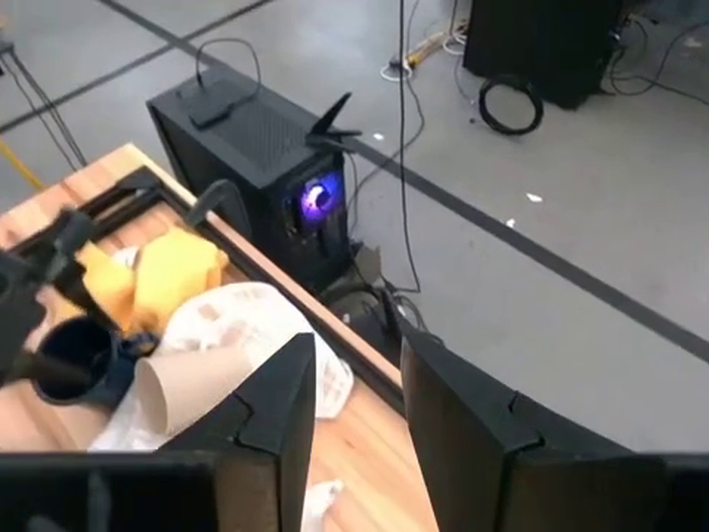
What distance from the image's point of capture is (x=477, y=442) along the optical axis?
70mm

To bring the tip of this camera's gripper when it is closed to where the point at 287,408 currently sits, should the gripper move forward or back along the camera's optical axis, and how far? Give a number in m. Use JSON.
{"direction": "back", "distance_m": 0.041}

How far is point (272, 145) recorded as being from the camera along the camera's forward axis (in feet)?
3.729

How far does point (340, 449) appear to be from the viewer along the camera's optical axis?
1.759ft

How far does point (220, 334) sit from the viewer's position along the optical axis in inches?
22.62

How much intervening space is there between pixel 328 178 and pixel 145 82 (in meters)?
1.956

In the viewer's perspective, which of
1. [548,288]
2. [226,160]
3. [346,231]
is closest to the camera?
[226,160]

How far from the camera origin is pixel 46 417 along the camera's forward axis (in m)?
0.563

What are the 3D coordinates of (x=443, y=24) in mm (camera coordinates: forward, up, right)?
(2810, 1387, 509)

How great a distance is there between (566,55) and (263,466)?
2377mm

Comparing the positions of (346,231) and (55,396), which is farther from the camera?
(346,231)

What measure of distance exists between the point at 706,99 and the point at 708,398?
1.517 metres

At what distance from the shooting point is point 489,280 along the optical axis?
171.0 cm

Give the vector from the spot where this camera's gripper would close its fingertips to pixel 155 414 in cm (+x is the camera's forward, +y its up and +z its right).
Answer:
(37.5, -13.5, -20.9)

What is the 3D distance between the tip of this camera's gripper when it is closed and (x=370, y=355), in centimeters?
49.1

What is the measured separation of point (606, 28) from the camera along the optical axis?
1.911 meters

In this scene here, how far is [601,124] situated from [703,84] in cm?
59.5

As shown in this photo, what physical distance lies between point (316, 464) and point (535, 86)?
2.164 m

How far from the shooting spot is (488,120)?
2.164m

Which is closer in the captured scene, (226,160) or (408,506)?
(408,506)

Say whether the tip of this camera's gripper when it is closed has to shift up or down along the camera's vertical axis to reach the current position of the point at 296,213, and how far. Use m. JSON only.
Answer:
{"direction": "up", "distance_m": 0.149}

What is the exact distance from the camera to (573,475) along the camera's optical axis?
5.0cm

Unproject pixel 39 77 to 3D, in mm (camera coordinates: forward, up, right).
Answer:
(2681, 1104, -1844)

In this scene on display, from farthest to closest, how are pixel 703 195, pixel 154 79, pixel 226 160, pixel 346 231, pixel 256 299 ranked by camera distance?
pixel 154 79
pixel 703 195
pixel 346 231
pixel 226 160
pixel 256 299

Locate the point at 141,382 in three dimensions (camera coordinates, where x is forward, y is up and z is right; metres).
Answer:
(0.496, -0.123, -0.227)

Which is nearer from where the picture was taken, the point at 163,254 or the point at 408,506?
the point at 408,506

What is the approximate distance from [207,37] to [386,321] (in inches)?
101.69
